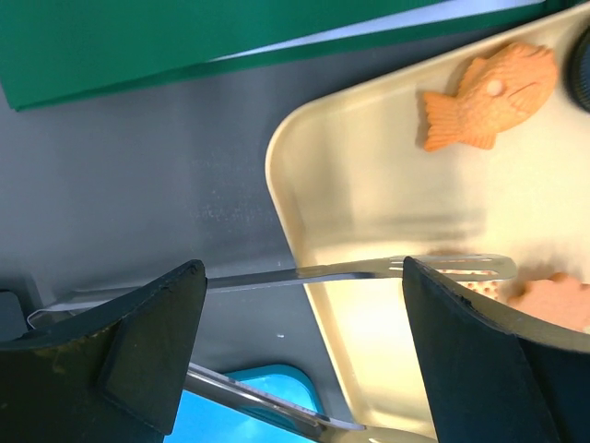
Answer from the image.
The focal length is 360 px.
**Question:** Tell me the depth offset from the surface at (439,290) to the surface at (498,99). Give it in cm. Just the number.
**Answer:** 5.0

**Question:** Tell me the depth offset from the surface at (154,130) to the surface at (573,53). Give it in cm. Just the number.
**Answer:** -4.1

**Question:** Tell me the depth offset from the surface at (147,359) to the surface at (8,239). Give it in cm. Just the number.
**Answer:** 13.4

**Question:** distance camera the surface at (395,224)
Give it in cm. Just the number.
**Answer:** 19.6

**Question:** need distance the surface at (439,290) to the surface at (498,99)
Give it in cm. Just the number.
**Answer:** 10.2

